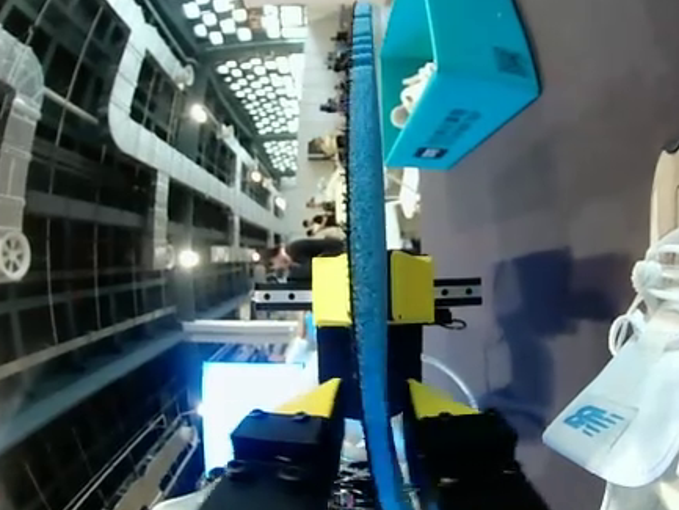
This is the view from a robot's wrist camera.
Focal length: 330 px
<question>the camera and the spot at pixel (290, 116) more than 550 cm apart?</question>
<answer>yes</answer>
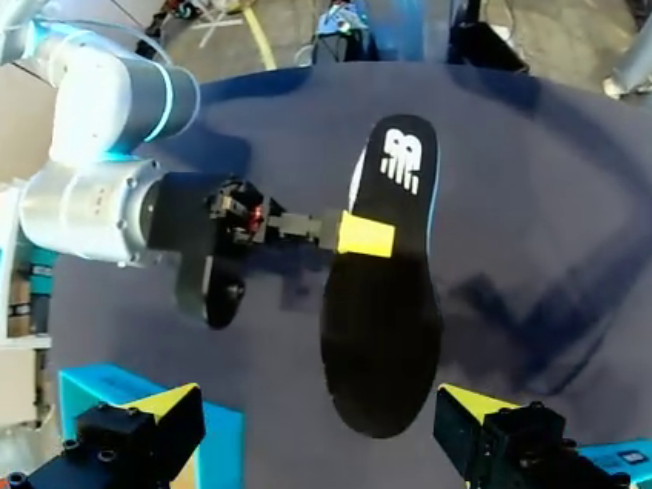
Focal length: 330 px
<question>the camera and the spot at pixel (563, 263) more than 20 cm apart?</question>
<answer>yes</answer>
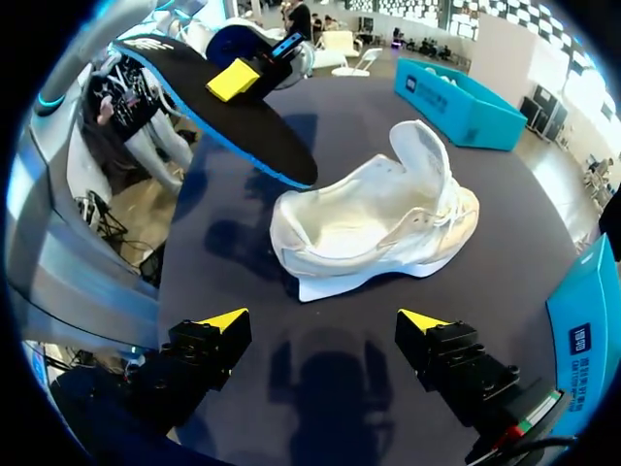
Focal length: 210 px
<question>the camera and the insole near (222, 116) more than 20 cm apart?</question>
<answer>no</answer>
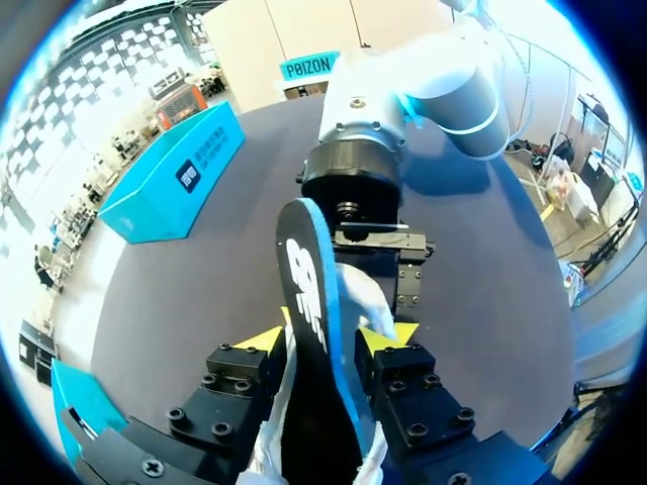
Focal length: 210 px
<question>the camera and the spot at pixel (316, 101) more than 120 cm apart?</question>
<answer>no</answer>
